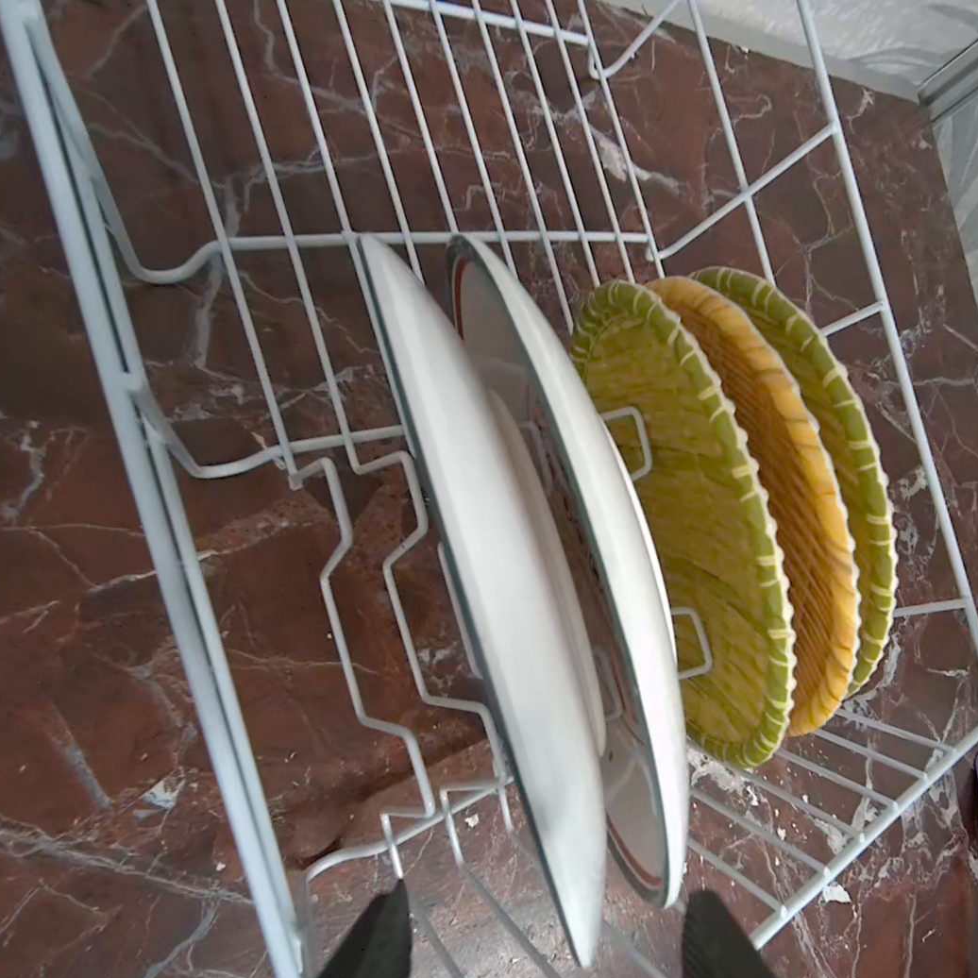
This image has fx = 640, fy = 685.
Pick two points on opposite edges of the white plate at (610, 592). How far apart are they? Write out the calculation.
Actual span ≈ 13.7 cm
Opposite edges: (506, 268), (683, 871)
Apparent span = √((683 - 506)² + (871 - 268)²) = 628 px
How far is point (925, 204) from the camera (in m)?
0.600
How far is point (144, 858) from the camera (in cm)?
22.5
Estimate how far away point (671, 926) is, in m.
0.335
